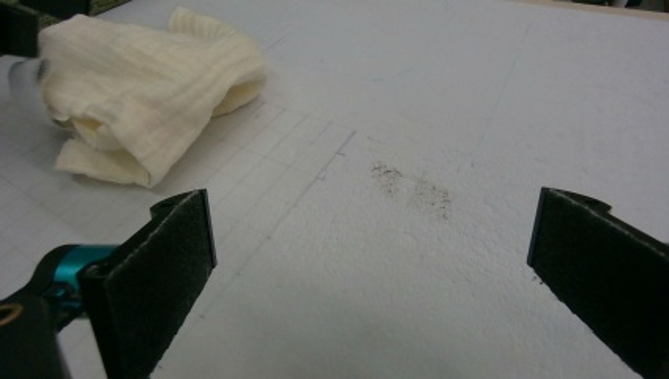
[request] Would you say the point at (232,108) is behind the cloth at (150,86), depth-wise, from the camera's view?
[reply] Yes
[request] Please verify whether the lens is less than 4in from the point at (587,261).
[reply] Yes
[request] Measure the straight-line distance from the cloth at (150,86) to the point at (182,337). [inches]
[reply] They're about 5.1in apart.
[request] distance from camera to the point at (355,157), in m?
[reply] 0.213m from the camera.
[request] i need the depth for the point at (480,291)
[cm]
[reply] Looks like 15.1cm.
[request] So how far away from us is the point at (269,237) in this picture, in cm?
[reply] Close to 17.7cm.
